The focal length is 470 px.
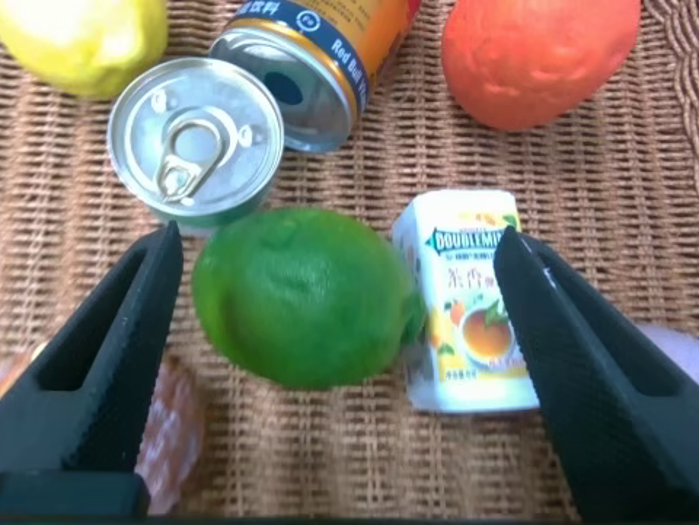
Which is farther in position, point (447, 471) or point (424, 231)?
point (447, 471)

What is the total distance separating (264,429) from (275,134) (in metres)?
0.118

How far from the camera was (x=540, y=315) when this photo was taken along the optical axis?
0.115 metres

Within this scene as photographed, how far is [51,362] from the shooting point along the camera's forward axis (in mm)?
88

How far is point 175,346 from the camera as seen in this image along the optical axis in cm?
19.0

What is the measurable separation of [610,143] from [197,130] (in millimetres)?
214

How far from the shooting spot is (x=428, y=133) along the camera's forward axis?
0.242m

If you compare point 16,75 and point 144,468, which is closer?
point 144,468

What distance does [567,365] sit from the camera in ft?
0.338

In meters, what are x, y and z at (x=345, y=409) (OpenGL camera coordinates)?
(-0.002, -0.061, -0.199)

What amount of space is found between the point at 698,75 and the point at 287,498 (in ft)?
0.962

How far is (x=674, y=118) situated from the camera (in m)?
0.274

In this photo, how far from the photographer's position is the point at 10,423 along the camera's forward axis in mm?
75

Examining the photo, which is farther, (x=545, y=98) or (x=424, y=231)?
(x=545, y=98)

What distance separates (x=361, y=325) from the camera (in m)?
0.140

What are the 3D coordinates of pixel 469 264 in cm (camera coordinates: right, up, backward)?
(4.3, -0.1, -17.8)

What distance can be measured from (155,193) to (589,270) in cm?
20.3
